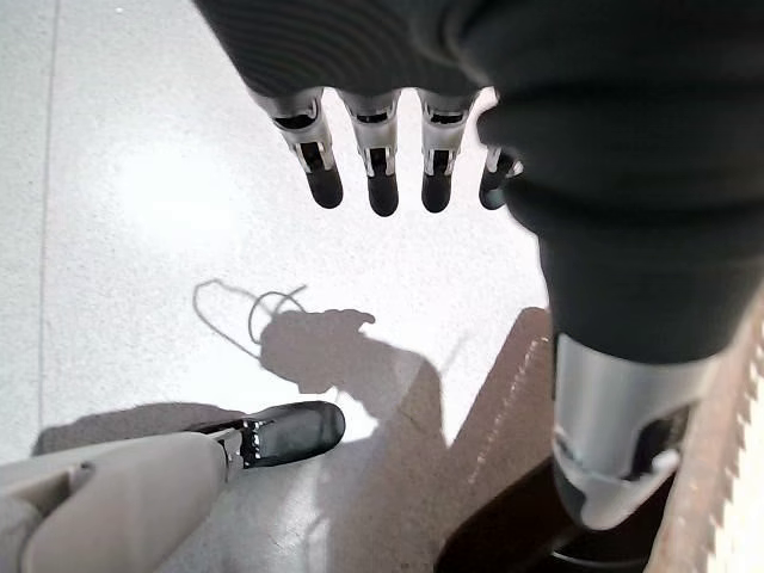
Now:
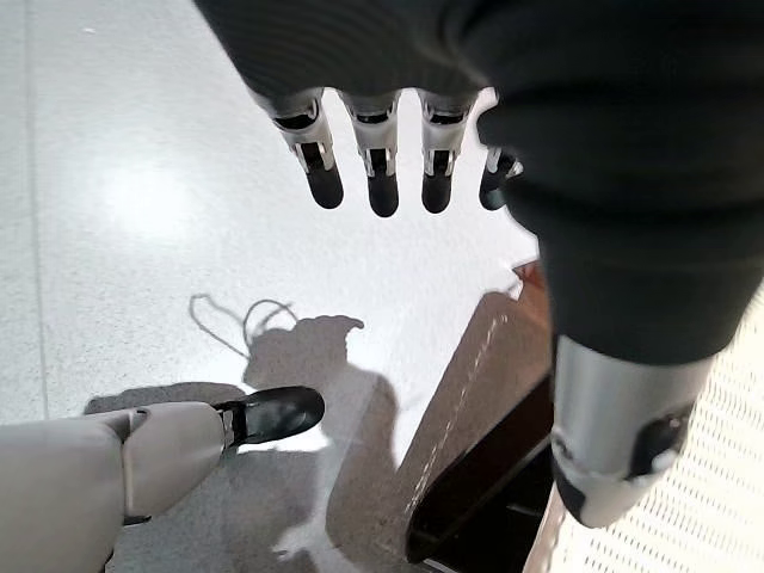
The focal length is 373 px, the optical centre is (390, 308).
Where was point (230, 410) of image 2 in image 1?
[239, 430]
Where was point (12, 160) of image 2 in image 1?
[26, 142]
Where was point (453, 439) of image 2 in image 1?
[485, 474]
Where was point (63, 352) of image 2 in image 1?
[63, 352]
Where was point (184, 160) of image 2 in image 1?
[208, 151]
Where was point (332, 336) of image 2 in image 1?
[354, 348]
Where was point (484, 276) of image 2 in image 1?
[522, 291]
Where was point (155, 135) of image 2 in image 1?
[179, 123]
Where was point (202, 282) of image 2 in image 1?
[218, 283]
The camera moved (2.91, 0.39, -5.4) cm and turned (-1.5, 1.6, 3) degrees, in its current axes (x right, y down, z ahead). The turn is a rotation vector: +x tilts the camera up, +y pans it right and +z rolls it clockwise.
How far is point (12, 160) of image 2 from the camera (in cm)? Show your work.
Match in image 1: (26, 142)
Lens distortion: small
Without the rotation = (26, 142) rotated by (1.5, -1.6, -3) degrees = (-8, 146)
Parallax in x = -8 − 12 = -20 px
Pixels from centre = -8 − 390 = -398 px
Depth = (focal length × move right − pixels from centre × move ahead) / parallax = (373 × 2.91 − (-398) × (-5.4)) / (-20) = (1085.43 − 2149.2) / (-20) = -1063.77 / (-20) = 53.2 cm
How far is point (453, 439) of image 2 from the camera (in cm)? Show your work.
Match in image 1: (485, 474)
Lens distortion: small
Without the rotation = (485, 474) rotated by (1.5, -1.6, -3) degrees = (481, 457)
Parallax in x = 481 − 453 = 28 px
Pixels from centre = 481 − 390 = 91 px
Depth = (focal length × move right − pixels from centre × move ahead) / parallax = (373 × 2.91 − 91 × (-5.4)) / 28 = (1085.43 − (-491.4)) / 28 = 1576.83 / 28 = 56.3 cm
